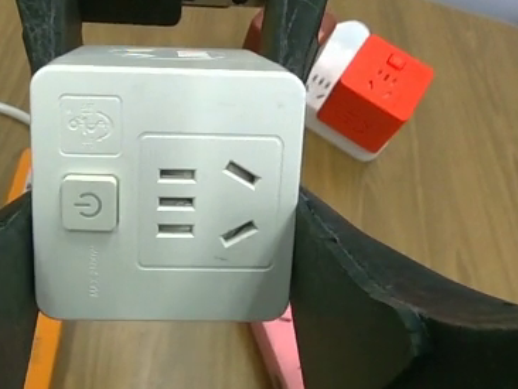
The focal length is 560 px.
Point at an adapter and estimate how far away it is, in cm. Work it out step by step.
Position in the image: (166, 149)
Edge pixels: (33, 182), (298, 184)
Span in pixels = sqrt((298 - 33)**2 + (184 - 182)**2) = 265 px
Physical span ~ 5.8 cm
Depth = focal length * physical span / span in pixels = 560 * 5.8 / 265 = 12.3 cm
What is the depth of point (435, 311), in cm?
6.7
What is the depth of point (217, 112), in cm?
12.0
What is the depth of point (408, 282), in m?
0.08
